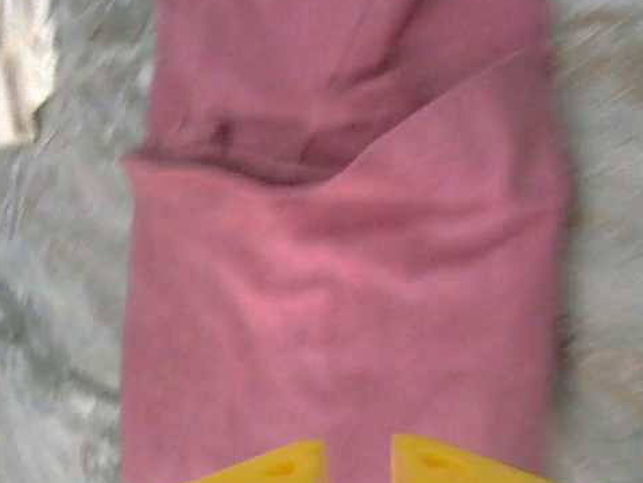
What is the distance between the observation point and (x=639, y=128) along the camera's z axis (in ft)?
0.525

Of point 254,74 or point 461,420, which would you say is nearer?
point 461,420

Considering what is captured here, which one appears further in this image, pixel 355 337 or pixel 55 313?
pixel 55 313

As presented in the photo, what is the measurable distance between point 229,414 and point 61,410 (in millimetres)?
206

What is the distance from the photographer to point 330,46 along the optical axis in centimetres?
22.9

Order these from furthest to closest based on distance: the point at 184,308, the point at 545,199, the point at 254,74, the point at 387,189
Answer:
the point at 184,308 > the point at 254,74 > the point at 387,189 > the point at 545,199

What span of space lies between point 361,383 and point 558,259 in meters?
0.098

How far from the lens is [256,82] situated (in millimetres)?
255

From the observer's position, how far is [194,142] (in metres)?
0.280

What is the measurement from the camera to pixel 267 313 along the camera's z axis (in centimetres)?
25.7

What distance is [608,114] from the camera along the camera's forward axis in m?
0.166

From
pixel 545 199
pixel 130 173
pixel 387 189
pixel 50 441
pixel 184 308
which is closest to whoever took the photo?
pixel 545 199

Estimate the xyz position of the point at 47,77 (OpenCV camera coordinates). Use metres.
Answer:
(-0.213, -0.128, 0.427)

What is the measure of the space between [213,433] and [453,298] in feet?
0.506

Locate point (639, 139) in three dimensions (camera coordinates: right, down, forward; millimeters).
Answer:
(100, -32, 160)

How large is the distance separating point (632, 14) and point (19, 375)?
0.502 metres

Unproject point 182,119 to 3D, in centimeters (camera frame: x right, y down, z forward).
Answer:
(-7.6, -6.7, 29.6)

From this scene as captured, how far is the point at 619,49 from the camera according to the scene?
165mm

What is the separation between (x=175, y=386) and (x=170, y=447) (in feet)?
0.110

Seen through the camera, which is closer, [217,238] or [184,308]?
[217,238]

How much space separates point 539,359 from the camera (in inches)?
6.91

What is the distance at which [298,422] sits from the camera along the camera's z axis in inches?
9.69

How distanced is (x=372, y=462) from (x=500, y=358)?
75mm
